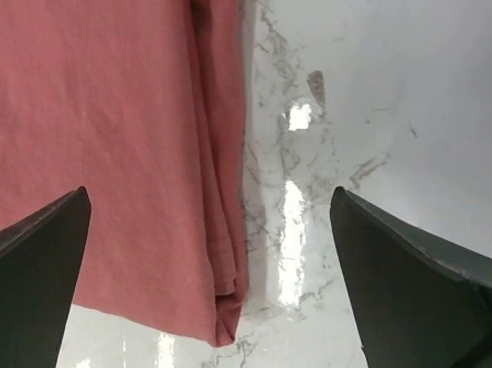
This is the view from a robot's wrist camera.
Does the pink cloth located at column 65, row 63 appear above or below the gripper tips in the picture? above
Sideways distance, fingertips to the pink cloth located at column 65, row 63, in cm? left: 7.2
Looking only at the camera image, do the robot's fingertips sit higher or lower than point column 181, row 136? lower
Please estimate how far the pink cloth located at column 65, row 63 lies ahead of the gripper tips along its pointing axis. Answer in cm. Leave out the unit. 9.1
